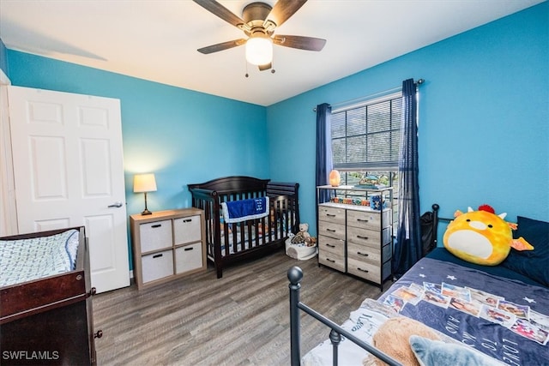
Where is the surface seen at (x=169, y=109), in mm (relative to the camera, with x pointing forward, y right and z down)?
(3088, -1498, -1052)

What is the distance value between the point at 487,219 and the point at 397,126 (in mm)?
1282

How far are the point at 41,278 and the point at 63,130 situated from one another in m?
1.93

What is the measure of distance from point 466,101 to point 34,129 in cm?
409

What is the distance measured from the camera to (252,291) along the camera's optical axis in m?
2.36

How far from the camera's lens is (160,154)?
303 cm

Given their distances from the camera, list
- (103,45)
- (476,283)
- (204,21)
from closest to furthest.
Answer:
1. (476,283)
2. (204,21)
3. (103,45)

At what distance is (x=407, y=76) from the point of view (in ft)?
7.82

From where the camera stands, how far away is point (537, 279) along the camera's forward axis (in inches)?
57.7

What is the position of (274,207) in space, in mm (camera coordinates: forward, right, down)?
(3391, -7, 390)

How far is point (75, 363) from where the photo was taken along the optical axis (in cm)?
99

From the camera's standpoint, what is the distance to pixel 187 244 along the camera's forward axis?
2781 mm

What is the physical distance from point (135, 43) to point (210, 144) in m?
1.65

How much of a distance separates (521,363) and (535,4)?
250 centimetres

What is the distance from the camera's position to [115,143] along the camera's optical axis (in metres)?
2.45

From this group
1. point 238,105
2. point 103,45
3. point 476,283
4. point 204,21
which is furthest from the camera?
point 238,105

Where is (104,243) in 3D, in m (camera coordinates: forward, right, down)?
(2.40, -1.89, 0.68)

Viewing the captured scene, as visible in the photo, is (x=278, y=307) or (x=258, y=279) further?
(x=258, y=279)

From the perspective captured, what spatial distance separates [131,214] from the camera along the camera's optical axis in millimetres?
2791

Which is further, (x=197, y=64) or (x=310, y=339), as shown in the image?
(x=197, y=64)

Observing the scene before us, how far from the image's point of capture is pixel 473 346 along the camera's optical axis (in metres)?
0.96

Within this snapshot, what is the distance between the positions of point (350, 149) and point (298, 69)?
49.5 inches
